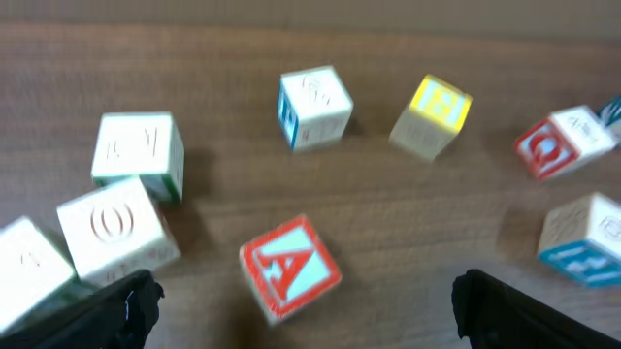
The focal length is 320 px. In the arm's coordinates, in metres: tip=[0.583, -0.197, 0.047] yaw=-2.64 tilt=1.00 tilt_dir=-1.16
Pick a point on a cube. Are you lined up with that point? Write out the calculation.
Cube: pixel (289, 267)
Spot straight below the gripper: (296, 302)
Gap right in the picture ~ -0.004 m
Gap up in the picture ~ 0.014 m
Picture right, in the arm's axes = (cos(yaw), sin(yaw)) = (cos(-2.64), sin(-2.64)) = (-0.877, -0.481)
Picture up, in the arm's axes = (-sin(yaw), cos(yaw)) = (0.481, -0.877)
Move = gap right * picture right + gap up * picture up = -0.004 * (-0.877, -0.481) + 0.014 * (0.481, -0.877) = (0.010, -0.010) m
Goal = tip + move = (0.583, -0.197) + (0.010, -0.010) = (0.593, -0.207) m
Length of the move = sqrt(0.010**2 + (-0.010)**2) = 0.014 m
Lined up (within 0.02 m)? 0.014 < 0.02, so yes
